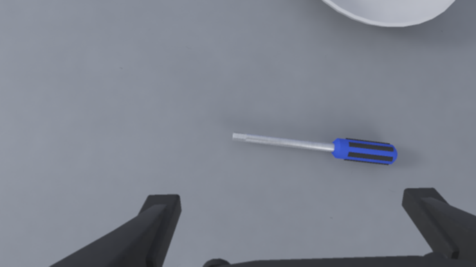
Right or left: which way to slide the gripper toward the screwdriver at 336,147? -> right
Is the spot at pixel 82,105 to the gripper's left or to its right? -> left
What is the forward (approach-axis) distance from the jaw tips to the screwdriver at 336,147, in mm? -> 135
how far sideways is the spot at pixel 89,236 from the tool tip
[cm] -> 12.8 to the left
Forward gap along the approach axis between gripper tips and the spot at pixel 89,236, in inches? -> 3.9
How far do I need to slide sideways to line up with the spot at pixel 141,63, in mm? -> 103 to the left
